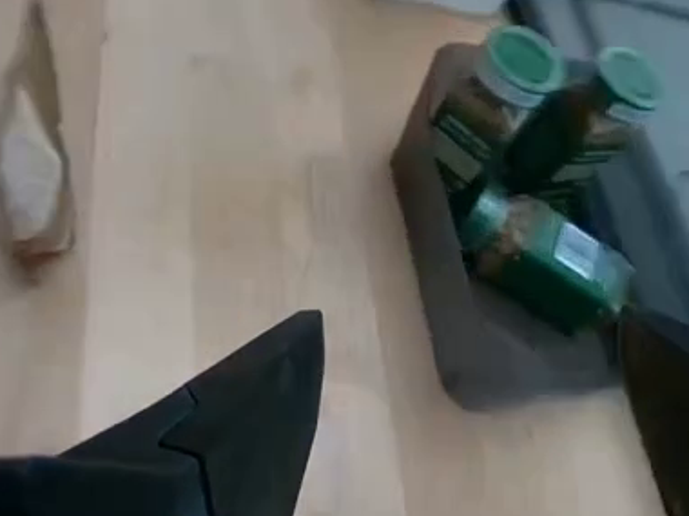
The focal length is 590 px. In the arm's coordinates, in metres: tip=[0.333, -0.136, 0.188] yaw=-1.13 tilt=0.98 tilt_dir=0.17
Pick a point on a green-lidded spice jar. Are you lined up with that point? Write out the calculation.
Green-lidded spice jar: pixel (559, 272)
Where the gripper would land if lowered vertically: (269, 490)
Error right in the image ≈ 0.137 m
Error up in the image ≈ 0.114 m
Image right, in the arm's axes = (cos(yaw), sin(yaw)) = (cos(-1.13), sin(-1.13)) = (0.427, -0.904)
Image up, in the arm's axes = (-sin(yaw), cos(yaw)) = (0.904, 0.427)
Move = error right × image right + error up × image up = 0.137 × (0.427, -0.904) + 0.114 × (0.904, 0.427) = (0.162, -0.075) m
New position = tip + move = (0.333, -0.136) + (0.162, -0.075) = (0.495, -0.211) m
Distance to move = √(0.162² + (-0.075)²) = 0.179 m
Lined up (within 0.02 m)? 0.179 ≥ 0.02, so no
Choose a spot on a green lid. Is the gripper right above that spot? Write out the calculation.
Green lid: pixel (624, 67)
Where the gripper would land if lowered vertically: (269, 490)
Error right in the image ≈ 0.147 m
Error up in the image ≈ 0.208 m
Image right, in the arm's axes = (cos(yaw), sin(yaw)) = (cos(-1.13), sin(-1.13)) = (0.427, -0.904)
Image up, in the arm's axes = (-sin(yaw), cos(yaw)) = (0.904, 0.427)
Move = error right × image right + error up × image up = 0.147 × (0.427, -0.904) + 0.208 × (0.904, 0.427) = (0.251, -0.044) m
New position = tip + move = (0.333, -0.136) + (0.251, -0.044) = (0.584, -0.180) m
Distance to move = √(0.251² + (-0.044)²) = 0.255 m
Lined up (within 0.02 m)? 0.255 ≥ 0.02, so no
